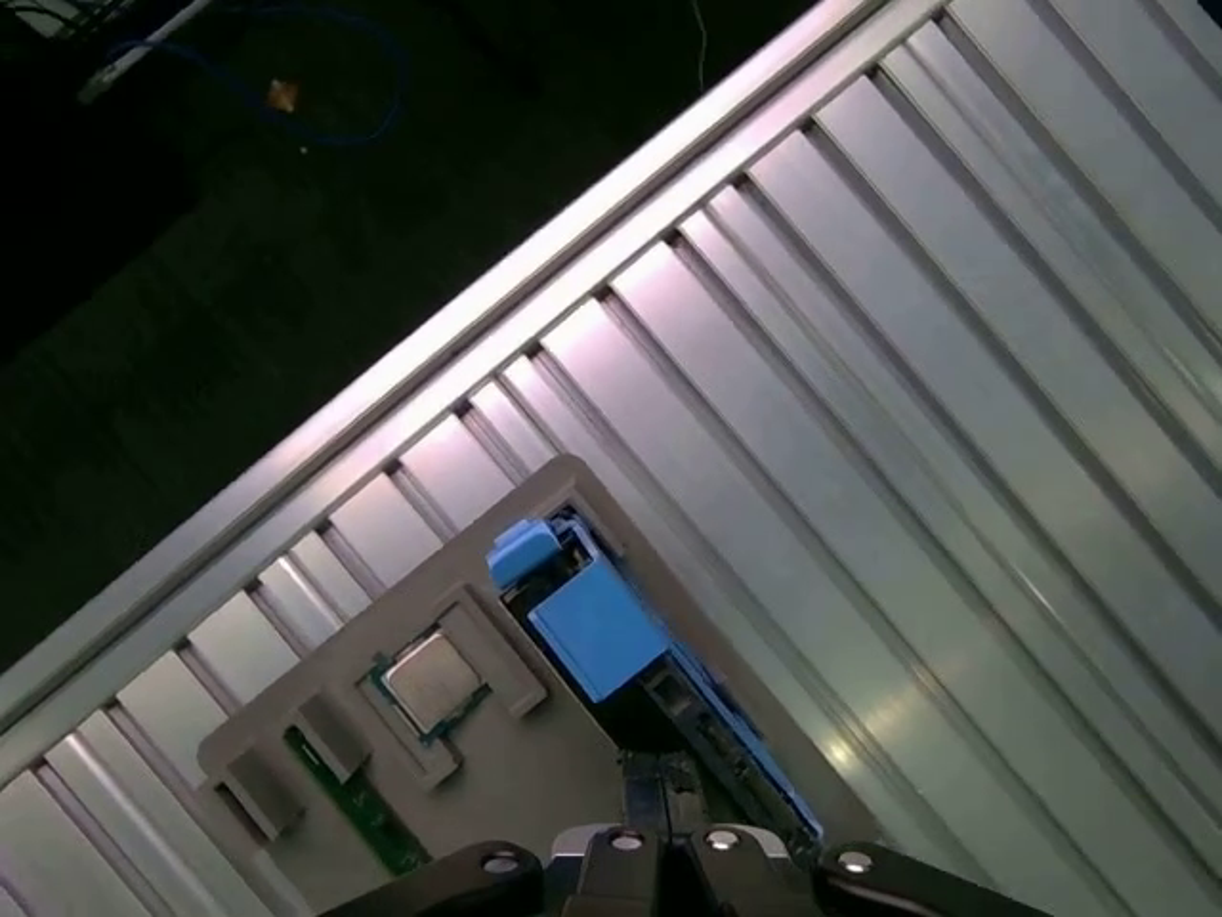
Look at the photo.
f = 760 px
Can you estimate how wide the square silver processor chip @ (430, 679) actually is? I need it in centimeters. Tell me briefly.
For the square silver processor chip @ (430, 679), the width is 3.1 centimeters.

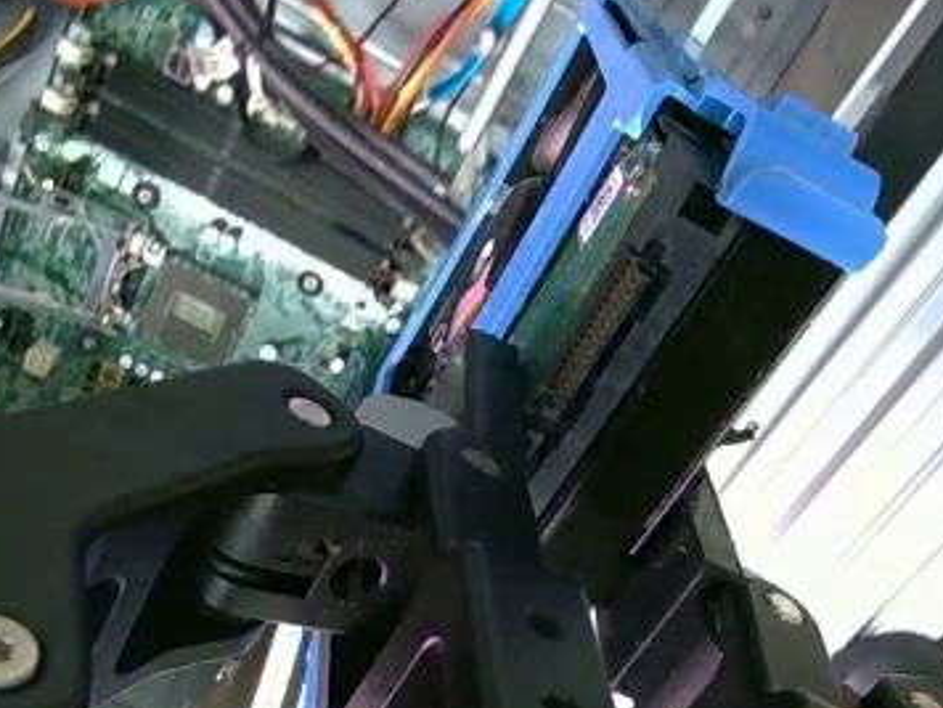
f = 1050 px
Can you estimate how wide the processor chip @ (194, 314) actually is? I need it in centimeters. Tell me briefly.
For the processor chip @ (194, 314), the width is 4.1 centimeters.

